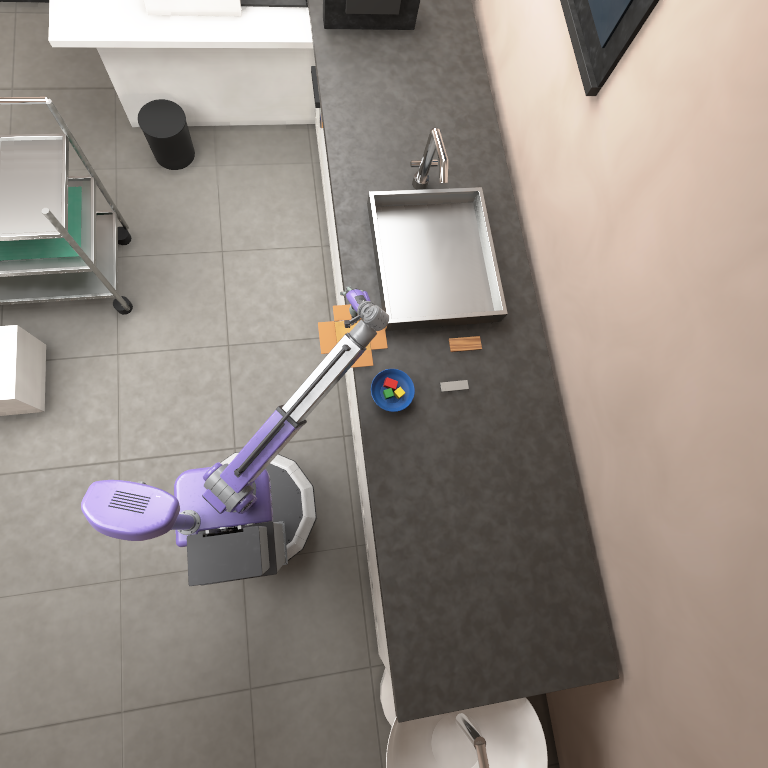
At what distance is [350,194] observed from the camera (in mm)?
2413

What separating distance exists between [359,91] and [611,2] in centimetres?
123.3

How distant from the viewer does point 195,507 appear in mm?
1963

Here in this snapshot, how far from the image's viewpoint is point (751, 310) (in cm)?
131.9

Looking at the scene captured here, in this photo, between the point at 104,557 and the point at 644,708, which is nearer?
the point at 644,708

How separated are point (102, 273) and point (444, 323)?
1891mm

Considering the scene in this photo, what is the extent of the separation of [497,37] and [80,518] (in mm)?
3196

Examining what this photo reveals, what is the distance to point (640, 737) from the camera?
197.2cm

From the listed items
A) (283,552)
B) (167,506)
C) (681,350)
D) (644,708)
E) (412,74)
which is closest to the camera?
(167,506)

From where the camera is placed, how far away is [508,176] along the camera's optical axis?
2551mm

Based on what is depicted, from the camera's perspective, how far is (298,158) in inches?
135.47

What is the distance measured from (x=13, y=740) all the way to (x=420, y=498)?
222.8cm

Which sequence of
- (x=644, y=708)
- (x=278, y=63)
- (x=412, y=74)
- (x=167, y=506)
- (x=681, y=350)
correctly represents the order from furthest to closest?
1. (x=278, y=63)
2. (x=412, y=74)
3. (x=644, y=708)
4. (x=681, y=350)
5. (x=167, y=506)

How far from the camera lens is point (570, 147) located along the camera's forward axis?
205.8 cm

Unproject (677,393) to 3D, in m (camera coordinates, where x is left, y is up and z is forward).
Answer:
(-0.888, -0.029, 1.605)

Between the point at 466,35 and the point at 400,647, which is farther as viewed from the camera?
the point at 466,35

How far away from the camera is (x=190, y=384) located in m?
2.973

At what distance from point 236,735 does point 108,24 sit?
11.600 ft

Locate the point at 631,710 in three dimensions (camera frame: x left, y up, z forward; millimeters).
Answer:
(-939, -1239, 2014)

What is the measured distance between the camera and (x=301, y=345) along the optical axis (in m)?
3.116

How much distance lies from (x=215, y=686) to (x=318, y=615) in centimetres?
58.4

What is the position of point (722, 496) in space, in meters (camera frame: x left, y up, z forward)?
(-0.937, -0.311, 1.469)

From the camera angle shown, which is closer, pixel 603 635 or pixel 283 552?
pixel 603 635
